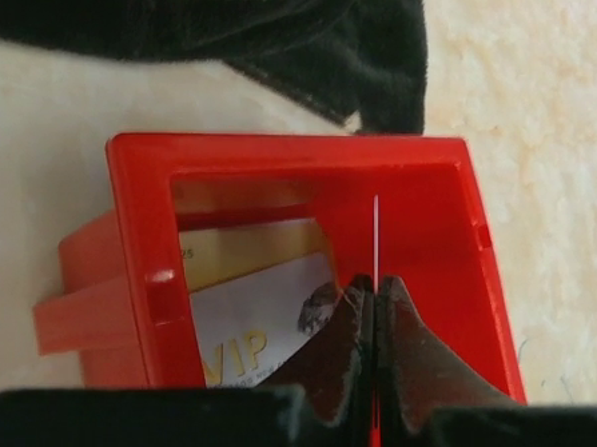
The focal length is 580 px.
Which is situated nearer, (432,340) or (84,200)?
(432,340)

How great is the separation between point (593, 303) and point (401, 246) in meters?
0.25

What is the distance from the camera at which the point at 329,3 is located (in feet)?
0.78

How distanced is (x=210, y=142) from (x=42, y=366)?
0.09 meters

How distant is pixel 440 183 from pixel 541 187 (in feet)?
0.71

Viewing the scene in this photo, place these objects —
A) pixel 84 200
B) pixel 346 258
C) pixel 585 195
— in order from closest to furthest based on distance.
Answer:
1. pixel 84 200
2. pixel 346 258
3. pixel 585 195

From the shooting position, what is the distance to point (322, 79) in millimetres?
253

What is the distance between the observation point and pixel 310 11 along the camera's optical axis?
232 millimetres

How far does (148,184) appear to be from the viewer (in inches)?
4.79

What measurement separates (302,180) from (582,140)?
34.7 cm

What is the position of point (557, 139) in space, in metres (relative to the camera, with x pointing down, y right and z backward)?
(-0.062, 0.190, -0.400)

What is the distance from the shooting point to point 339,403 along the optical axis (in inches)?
2.90

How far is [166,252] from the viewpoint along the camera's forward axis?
0.394 ft

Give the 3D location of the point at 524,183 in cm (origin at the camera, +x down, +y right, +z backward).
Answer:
(-2.6, 14.6, -35.7)

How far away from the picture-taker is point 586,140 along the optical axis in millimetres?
431

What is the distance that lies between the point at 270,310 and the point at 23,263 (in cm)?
7.5

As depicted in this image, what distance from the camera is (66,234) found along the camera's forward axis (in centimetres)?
18.6

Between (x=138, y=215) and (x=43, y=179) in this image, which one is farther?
(x=43, y=179)

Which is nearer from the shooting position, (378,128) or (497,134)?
(378,128)

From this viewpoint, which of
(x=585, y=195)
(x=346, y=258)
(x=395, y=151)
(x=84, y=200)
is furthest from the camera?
(x=585, y=195)

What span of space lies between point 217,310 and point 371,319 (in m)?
0.08

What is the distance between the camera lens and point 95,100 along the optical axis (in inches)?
7.87

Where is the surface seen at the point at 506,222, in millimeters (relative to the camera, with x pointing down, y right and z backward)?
(-1, 126, -335)
